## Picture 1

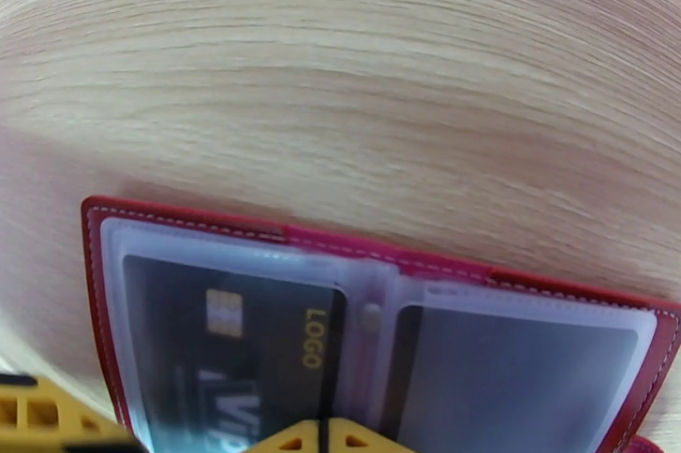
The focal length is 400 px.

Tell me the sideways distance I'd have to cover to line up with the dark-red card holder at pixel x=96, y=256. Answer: Left 6.1 centimetres
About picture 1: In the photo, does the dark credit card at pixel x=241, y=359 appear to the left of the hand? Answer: Yes
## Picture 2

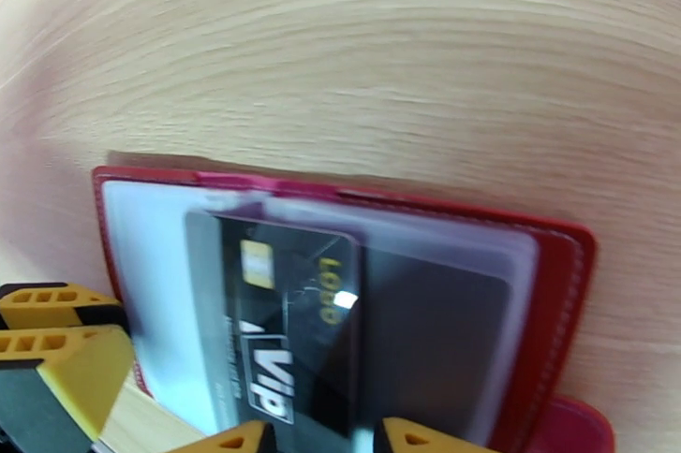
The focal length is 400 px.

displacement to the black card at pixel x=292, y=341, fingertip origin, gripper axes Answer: Left 0.9 centimetres, then up 2.0 centimetres, then forward 1.5 centimetres
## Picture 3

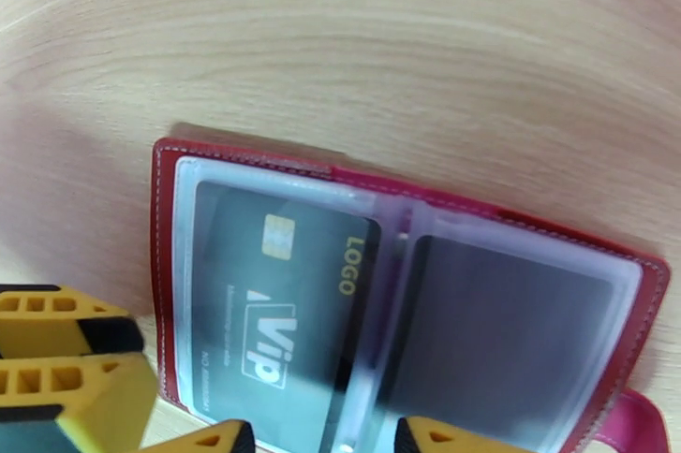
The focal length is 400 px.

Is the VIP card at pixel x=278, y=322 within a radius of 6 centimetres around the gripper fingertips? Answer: Yes
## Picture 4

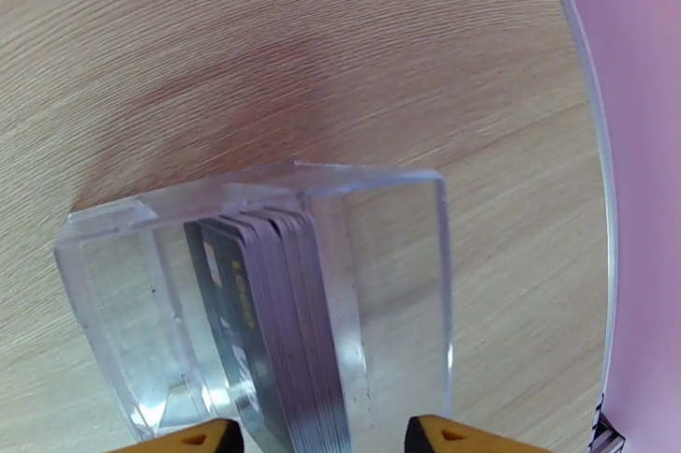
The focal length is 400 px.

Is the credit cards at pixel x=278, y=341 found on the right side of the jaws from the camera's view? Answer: No
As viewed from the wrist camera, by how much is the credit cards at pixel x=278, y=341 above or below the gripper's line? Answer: Up 2.7 centimetres
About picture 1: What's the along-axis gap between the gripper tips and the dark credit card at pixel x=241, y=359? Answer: 0.7 centimetres
